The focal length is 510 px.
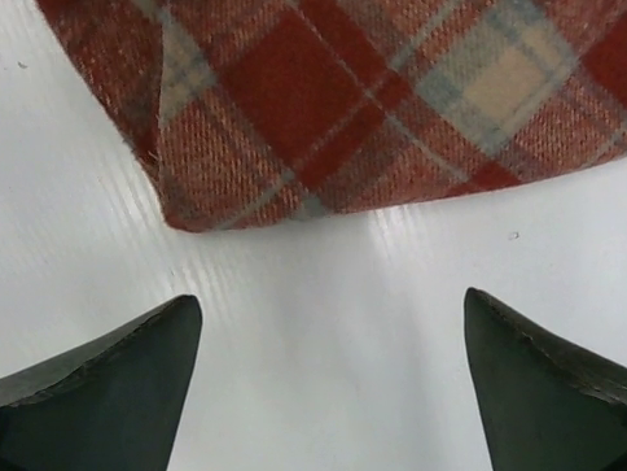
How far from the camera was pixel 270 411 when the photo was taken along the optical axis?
0.783 feet

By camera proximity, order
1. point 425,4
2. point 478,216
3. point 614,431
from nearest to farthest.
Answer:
1. point 614,431
2. point 425,4
3. point 478,216

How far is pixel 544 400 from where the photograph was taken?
0.085 meters

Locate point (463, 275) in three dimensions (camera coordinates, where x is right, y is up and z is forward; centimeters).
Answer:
(6.7, -1.8, 22.5)

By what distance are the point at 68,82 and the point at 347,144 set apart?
0.102 meters

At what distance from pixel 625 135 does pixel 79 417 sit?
0.679 feet

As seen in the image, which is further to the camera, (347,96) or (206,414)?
(206,414)

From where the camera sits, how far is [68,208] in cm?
20.1

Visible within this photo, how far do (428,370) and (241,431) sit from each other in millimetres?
92

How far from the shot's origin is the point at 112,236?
20.6cm

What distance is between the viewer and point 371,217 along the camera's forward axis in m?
0.212

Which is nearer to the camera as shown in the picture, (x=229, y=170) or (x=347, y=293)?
(x=229, y=170)

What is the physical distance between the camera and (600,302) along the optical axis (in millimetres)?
236

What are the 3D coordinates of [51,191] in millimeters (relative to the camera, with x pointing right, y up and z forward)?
(-99, 17, 199)

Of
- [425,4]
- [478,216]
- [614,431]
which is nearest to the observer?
[614,431]

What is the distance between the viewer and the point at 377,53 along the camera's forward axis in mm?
175

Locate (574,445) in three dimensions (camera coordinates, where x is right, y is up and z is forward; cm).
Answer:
(3.9, -3.2, 7.4)

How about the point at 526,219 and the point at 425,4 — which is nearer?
the point at 425,4

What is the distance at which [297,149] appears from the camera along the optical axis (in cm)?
18.2

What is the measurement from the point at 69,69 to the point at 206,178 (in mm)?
62

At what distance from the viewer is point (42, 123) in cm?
19.1

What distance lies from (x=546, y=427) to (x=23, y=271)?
198 millimetres
